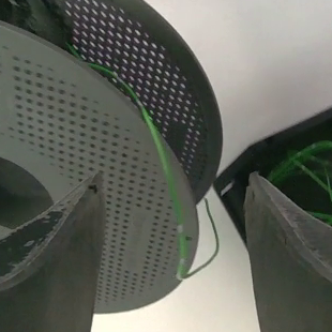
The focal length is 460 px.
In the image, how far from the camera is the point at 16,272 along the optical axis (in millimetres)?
77

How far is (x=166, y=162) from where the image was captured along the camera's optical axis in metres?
0.182

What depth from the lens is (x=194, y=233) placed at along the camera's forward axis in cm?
20.8

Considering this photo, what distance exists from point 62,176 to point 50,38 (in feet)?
0.239

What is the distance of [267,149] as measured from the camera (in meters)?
0.390

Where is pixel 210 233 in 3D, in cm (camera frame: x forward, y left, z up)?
(44.9, -4.3, -6.5)

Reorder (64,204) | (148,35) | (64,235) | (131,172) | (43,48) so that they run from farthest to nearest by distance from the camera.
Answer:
(148,35) → (131,172) → (43,48) → (64,204) → (64,235)

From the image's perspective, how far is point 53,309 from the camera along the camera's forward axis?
0.287 ft

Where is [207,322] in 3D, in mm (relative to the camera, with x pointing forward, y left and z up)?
(424, -37, -140)

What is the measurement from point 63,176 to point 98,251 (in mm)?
78

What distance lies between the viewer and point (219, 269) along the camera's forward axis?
43.8 centimetres

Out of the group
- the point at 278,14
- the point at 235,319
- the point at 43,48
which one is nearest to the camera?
the point at 43,48

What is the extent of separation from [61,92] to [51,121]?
0.016 metres

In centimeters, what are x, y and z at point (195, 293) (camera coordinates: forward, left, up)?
(43.4, -2.7, -11.6)

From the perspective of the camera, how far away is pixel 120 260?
0.774 feet

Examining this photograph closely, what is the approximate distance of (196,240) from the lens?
0.210 metres

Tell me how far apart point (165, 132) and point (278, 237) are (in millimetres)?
162

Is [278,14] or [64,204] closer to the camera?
[64,204]

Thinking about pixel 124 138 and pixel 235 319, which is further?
pixel 235 319

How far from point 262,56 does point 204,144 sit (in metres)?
0.283

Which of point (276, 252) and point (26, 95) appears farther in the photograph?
point (26, 95)

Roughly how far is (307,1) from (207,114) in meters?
0.349

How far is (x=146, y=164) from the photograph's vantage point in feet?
0.609
